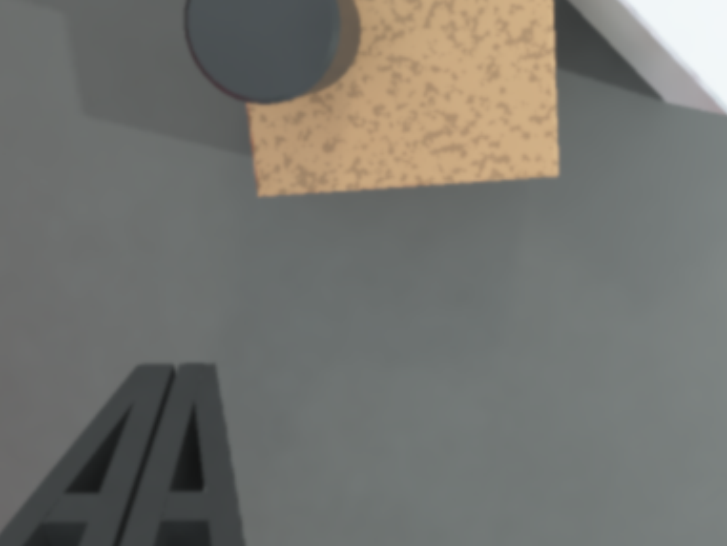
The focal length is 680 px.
Query: the box at (x=426, y=63) or the cylinder at (x=270, y=23) nearer to camera
Result: The cylinder
Query: From where the camera is, is the spot at pixel (x=117, y=56) the more distant one compared to the spot at pixel (x=552, y=512)? (Y/N)
Result: N
Query: The spot at pixel (x=577, y=426) is how far from the camera, in cm?
Result: 20.2 centimetres
Query: Estimate the distance from the camera to the spot at pixel (x=464, y=474). Answer in cm.
Result: 21.1 centimetres
Query: what depth is the spot at pixel (x=115, y=35) at
Answer in cm.
Result: 18.1 centimetres
Query: Can you tell how far the spot at pixel (x=712, y=382) is from the camera, in cm?
Result: 19.4 centimetres
